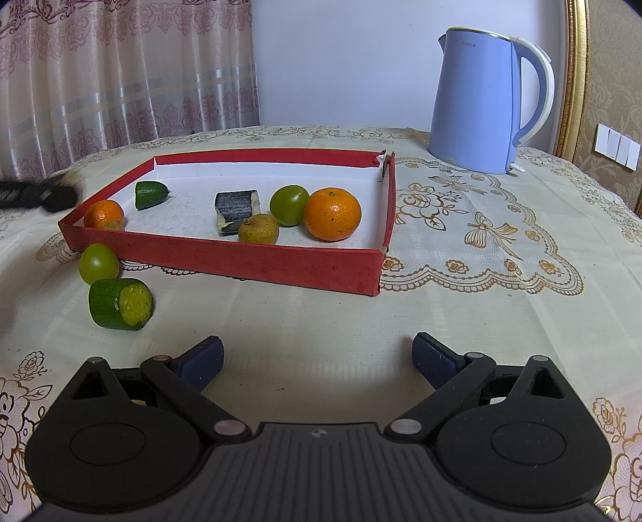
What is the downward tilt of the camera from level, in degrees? 37
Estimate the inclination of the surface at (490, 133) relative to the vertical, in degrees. 5
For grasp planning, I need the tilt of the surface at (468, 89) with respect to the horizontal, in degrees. 84
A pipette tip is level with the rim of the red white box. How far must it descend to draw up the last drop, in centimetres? 3.1
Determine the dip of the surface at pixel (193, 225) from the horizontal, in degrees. 1
